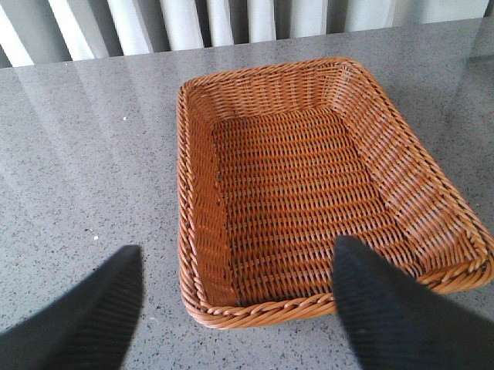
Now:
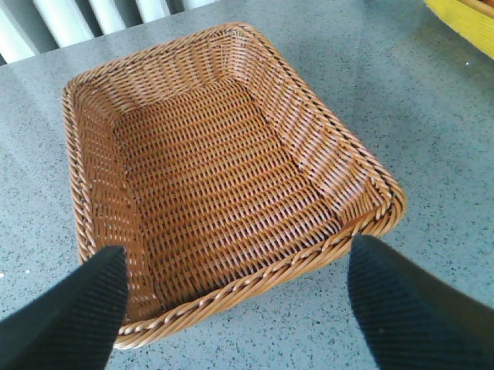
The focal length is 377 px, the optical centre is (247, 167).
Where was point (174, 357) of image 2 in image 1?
[240, 351]
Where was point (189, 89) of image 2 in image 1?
[287, 110]
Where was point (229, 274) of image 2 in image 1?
[304, 289]
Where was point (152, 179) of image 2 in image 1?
[241, 184]
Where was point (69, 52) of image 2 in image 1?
[180, 56]
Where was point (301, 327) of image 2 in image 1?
hidden
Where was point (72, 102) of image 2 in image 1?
[186, 100]
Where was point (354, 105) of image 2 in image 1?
[449, 159]
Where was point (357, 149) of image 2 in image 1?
[456, 200]
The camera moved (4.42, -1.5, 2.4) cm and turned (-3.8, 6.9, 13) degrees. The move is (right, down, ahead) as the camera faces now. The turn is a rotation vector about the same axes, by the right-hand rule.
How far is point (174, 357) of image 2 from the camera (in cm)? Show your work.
In image 1: (240, 351)
Lens distortion: small
Corrected for the turn = (240, 351) rotated by (3.8, -6.9, -13) degrees = (233, 324)
Shift in x = 233 - 174 = 59 px
Pixels from centre = 233 - 247 = -14 px
Depth = (focal length * move right - pixels from centre * move ahead) / shift = (377 * 4.42 - (-14) * 2.4) / 59 = (1666.34 - (-33.6)) / 59 = 1699.94 / 59 = 28.8 cm
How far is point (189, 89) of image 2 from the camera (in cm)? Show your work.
In image 1: (287, 110)
Lens distortion: small
Corrected for the turn = (287, 110) rotated by (3.8, -6.9, -13) degrees = (225, 82)
Shift in x = 225 - 189 = 36 px
Pixels from centre = 225 - 247 = -22 px
Depth = (focal length * move right - pixels from centre * move ahead) / shift = (377 * 4.42 - (-22) * 2.4) / 36 = (1666.34 - (-52.8)) / 36 = 1719.14 / 36 = 47.8 cm
